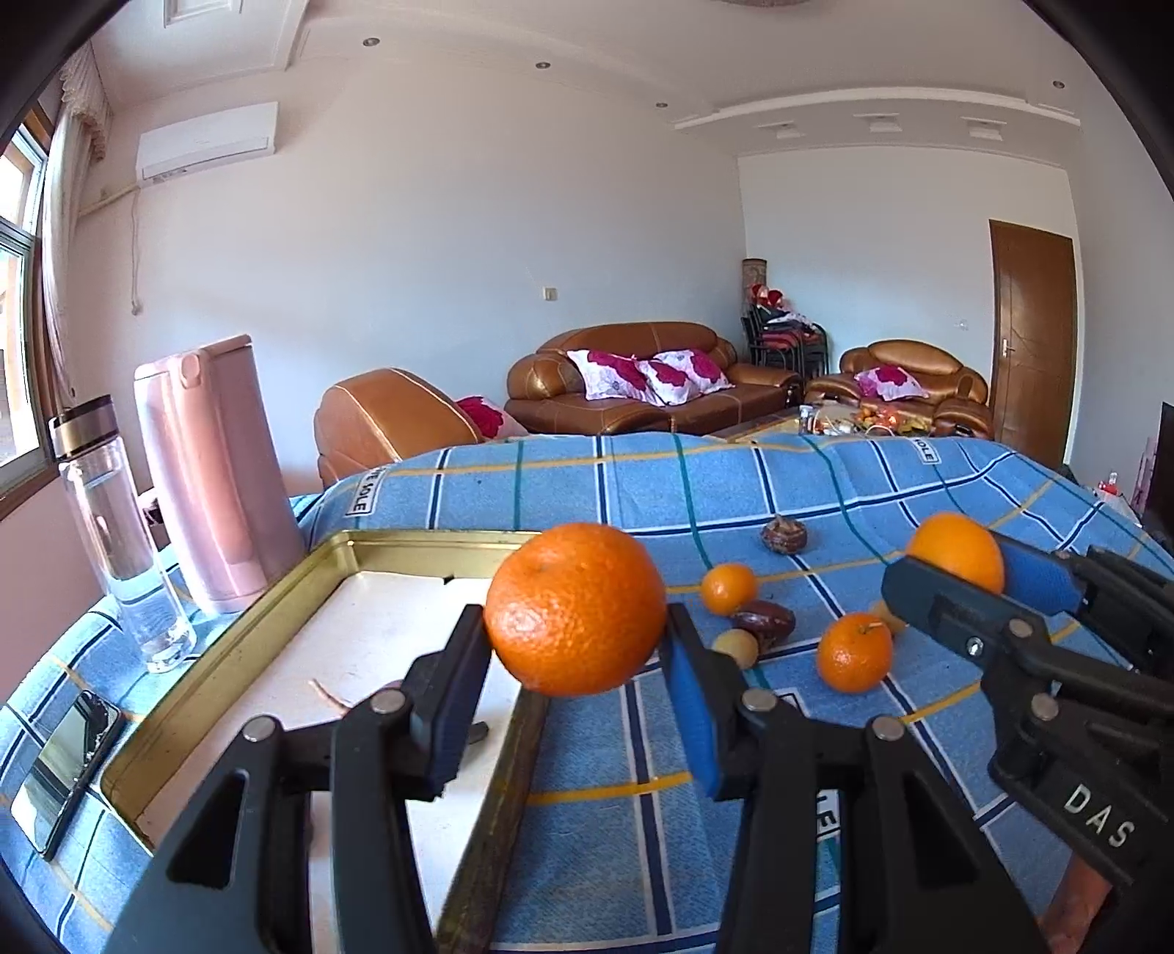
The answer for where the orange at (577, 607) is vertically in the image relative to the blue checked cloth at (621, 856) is up.
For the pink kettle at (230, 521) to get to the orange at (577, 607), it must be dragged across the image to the right.
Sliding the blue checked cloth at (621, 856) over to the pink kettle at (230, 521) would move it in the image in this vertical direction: up.
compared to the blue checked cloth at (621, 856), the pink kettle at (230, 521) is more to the left in this shot.
